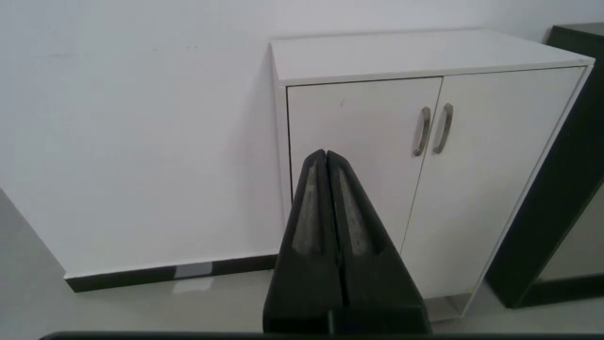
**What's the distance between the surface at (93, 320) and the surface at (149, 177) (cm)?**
My estimate is 47 centimetres.

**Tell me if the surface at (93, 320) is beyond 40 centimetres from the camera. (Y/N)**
Y

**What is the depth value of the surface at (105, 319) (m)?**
That's 0.86 metres.

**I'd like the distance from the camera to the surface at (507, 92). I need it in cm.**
The camera is 47 centimetres from the surface at (507, 92).

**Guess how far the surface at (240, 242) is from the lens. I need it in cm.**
That's 91 centimetres.

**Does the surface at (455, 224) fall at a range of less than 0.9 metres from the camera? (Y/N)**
Y

